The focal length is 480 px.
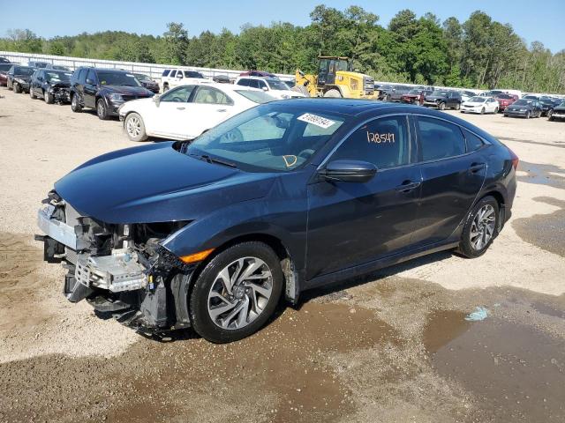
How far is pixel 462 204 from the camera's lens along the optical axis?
501 centimetres

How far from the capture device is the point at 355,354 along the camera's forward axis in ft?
11.6

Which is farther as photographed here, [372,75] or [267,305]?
[372,75]

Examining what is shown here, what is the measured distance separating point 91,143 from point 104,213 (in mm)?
9405

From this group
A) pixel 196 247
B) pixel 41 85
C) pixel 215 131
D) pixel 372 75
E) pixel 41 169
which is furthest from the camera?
pixel 372 75

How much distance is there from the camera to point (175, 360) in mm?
3291

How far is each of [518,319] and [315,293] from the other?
1.82 m

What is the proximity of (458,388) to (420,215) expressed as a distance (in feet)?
5.69

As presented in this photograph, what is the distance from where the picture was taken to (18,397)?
2824 mm

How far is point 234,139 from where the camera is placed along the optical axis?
4.53 metres

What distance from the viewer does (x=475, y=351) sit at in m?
3.71

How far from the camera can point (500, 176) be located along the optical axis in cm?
543

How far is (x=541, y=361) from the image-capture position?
363 cm

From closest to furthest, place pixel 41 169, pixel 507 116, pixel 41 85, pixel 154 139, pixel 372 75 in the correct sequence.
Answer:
1. pixel 41 169
2. pixel 154 139
3. pixel 41 85
4. pixel 507 116
5. pixel 372 75

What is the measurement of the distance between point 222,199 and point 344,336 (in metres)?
1.47

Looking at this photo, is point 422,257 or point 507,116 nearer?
point 422,257

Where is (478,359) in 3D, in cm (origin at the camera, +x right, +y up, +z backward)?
(146, -111, -359)

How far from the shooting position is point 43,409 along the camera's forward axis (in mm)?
2752

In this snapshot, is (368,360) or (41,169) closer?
(368,360)

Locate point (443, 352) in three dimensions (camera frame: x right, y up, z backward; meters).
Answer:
(1.22, -1.08, -3.67)

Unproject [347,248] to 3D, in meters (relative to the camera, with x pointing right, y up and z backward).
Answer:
(0.54, -0.31, -3.99)

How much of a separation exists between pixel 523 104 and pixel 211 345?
37.9 m

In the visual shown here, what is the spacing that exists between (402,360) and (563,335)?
1.60 m
